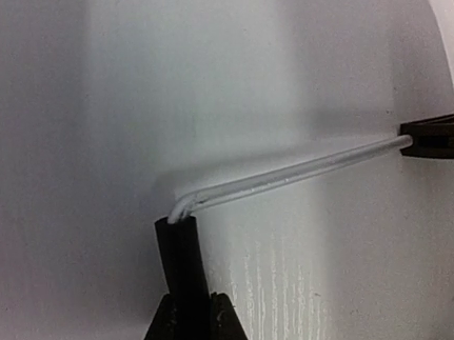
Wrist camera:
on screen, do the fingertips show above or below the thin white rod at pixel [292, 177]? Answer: Below.
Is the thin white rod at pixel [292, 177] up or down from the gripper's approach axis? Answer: Up.
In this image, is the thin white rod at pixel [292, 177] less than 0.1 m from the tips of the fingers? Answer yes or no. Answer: Yes.
